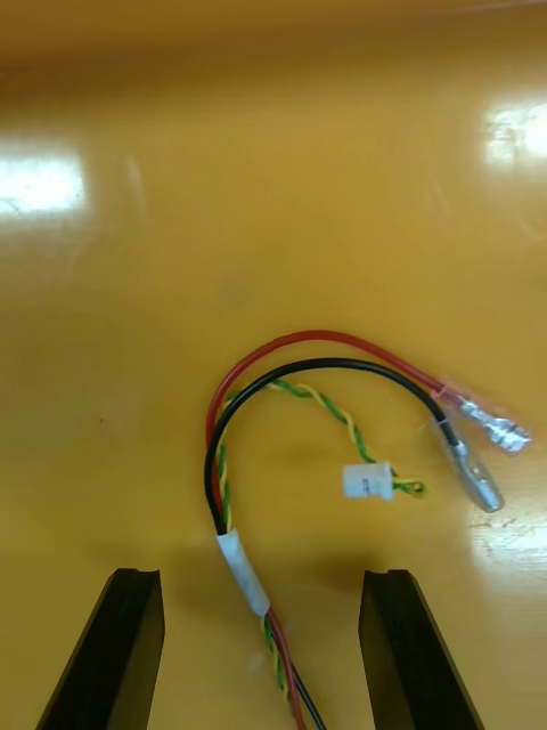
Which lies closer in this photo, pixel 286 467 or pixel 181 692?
pixel 286 467

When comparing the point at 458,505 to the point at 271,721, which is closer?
the point at 458,505

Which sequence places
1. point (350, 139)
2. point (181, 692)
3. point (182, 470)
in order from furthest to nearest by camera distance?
point (181, 692), point (182, 470), point (350, 139)

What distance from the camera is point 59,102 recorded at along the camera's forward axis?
82 mm

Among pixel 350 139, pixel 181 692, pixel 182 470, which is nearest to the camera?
pixel 350 139

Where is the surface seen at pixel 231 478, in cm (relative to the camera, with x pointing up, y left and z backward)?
(-2.6, 0.7, -10.2)

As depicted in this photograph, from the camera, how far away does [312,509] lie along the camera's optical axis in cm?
10.2

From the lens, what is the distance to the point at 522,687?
11.3 centimetres

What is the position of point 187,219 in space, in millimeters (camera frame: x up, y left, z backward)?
(28, 15, -86)

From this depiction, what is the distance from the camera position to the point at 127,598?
9.0 cm

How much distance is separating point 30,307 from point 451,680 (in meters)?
0.10

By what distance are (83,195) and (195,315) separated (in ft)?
0.10

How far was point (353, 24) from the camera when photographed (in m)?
0.07

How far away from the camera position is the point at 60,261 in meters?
0.09

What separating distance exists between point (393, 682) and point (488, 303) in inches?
2.78

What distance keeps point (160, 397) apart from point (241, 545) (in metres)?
0.04

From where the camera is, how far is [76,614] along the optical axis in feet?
0.38

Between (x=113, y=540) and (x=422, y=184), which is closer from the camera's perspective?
(x=422, y=184)

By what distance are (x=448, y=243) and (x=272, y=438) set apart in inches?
2.07

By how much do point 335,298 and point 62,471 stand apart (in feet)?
0.24

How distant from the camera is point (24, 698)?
12.8 cm

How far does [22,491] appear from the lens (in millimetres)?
107

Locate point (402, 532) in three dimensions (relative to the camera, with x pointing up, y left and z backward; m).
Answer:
(-0.038, -0.032, -0.102)
